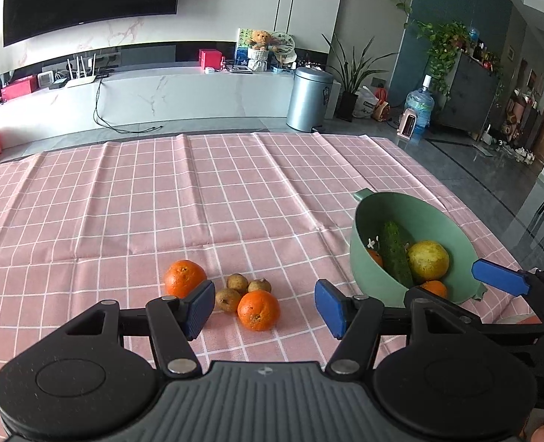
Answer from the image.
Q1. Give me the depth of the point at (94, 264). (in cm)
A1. 30

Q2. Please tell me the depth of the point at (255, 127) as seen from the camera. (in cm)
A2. 170

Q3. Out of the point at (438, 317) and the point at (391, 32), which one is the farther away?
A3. point at (391, 32)

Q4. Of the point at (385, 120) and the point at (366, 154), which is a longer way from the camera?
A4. point at (385, 120)

